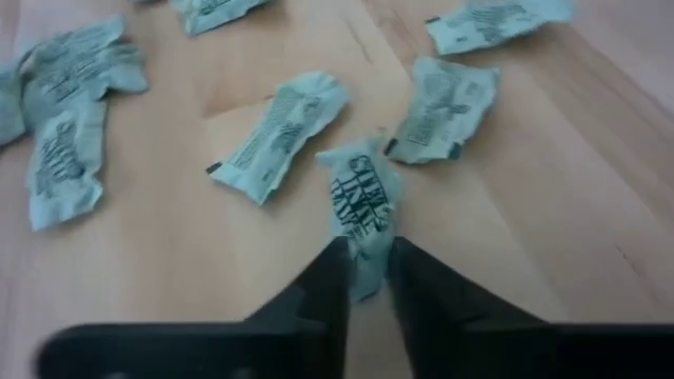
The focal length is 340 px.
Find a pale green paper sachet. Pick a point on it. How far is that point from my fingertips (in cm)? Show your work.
Where the fingertips would meet: pixel (371, 252), depth ~ 11.0 cm
Pale green paper sachet: pixel (310, 100), depth ~ 13.4 cm
Ahead = object depth - fingertip depth = 13.4 - 11.0 = 2.4 cm
Right of the fingertips ~ -2.2 cm
Down from the fingertips ~ -5.5 cm
Distance = sqrt(ahead**2 + right**2 + down**2) = sqrt(2.4**2 + (-2.2)**2 + (-5.5)**2) = 6.4 cm
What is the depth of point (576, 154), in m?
0.12
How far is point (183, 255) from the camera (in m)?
0.12
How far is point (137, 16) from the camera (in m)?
0.18
